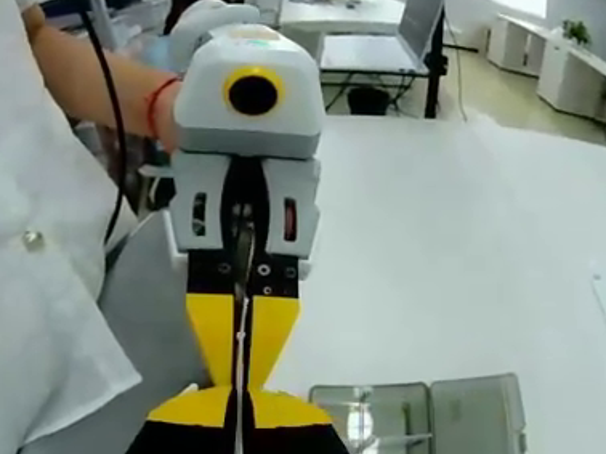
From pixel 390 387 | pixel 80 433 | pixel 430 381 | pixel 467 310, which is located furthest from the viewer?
pixel 467 310

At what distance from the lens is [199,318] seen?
13.1 centimetres

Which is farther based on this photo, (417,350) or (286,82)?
(417,350)

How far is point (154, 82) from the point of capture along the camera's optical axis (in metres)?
0.24

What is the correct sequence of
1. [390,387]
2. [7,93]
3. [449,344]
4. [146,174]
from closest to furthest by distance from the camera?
[7,93]
[390,387]
[449,344]
[146,174]

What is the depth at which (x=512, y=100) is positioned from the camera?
2836 mm

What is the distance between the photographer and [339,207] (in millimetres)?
529

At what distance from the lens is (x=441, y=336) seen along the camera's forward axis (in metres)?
0.37

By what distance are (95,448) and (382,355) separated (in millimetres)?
298

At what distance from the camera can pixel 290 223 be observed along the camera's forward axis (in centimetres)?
17.0

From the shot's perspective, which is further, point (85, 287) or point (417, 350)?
point (417, 350)

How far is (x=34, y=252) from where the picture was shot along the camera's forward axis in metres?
0.15

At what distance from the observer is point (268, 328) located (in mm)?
139

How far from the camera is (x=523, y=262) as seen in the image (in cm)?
44.4

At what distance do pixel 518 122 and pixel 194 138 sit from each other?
10.400 ft

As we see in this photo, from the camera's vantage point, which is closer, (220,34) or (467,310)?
(220,34)

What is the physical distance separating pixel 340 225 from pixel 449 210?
19.2 centimetres

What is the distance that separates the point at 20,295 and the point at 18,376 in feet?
0.16

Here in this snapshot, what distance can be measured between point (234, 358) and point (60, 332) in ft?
0.43

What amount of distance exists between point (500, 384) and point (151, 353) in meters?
0.36

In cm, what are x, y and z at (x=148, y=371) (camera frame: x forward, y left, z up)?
(26.3, 13.5, -13.2)

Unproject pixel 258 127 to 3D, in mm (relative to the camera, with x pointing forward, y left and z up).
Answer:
(158, 20, 48)

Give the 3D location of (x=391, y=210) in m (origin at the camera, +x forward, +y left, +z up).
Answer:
(0.523, -0.141, 0.025)
